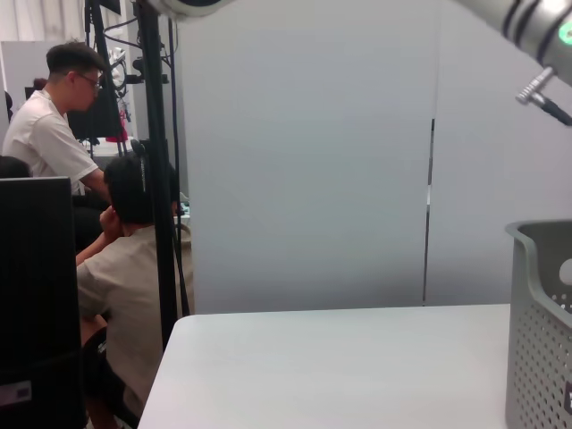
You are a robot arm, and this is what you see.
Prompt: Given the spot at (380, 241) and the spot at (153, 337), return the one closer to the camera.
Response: the spot at (380, 241)

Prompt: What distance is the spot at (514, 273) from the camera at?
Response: roughly 47.1 cm

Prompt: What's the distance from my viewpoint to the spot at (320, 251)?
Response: roughly 89.2 cm

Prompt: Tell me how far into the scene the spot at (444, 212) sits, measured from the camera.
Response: roughly 86.9 cm

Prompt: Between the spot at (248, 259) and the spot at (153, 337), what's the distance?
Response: roughly 54.7 cm

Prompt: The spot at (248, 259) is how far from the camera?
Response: roughly 89.8 cm

